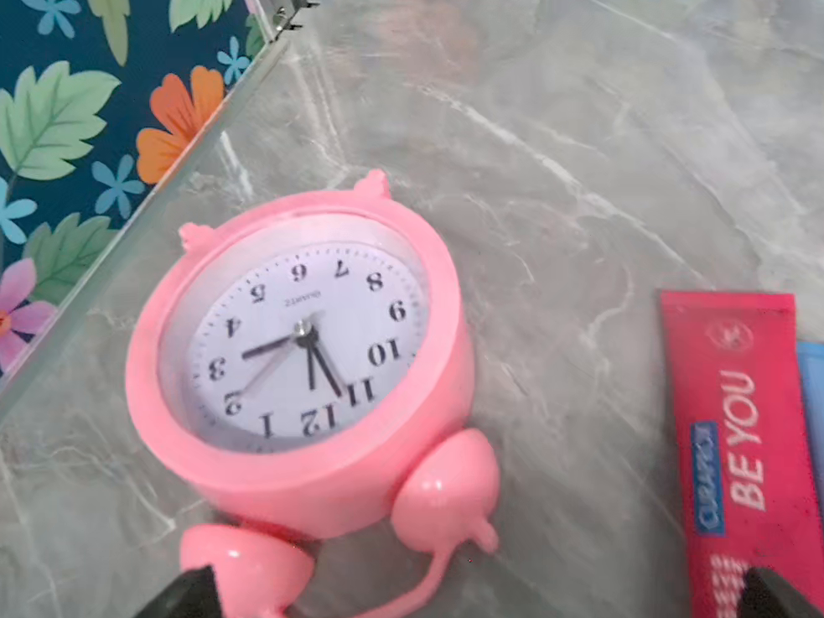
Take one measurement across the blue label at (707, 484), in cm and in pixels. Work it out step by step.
Physical span ~ 3.1 cm
Opposite edges: (703, 421), (711, 535)
Span in the image = sqrt((711 - 703)**2 + (535 - 421)**2) = 114 px
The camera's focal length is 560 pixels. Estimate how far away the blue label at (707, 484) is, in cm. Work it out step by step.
Depth = focal length * physical span / span in the image = 560 * 3.1 / 114 = 15.2 cm
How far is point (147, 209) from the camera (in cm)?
29.0
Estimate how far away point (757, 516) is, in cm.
15.0
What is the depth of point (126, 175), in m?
0.344
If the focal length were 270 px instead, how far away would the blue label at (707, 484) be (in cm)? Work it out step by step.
Depth = focal length * physical span / span in the image = 270 * 3.1 / 114 = 7.3 cm
